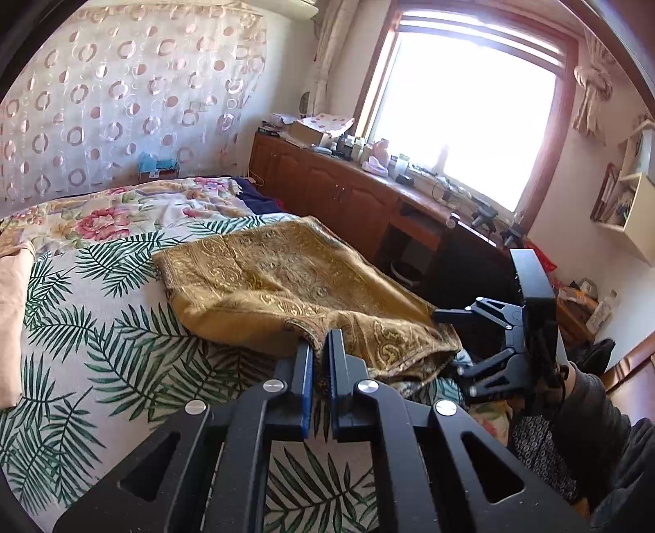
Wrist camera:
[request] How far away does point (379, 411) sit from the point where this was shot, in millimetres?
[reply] 66 mm
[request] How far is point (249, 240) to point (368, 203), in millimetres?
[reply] 1199 mm
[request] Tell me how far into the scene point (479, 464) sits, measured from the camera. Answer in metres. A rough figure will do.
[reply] 0.05 m
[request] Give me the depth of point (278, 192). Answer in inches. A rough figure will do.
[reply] 75 in
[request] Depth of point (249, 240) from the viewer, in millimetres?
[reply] 370 mm
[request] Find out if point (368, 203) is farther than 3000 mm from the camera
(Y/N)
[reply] N
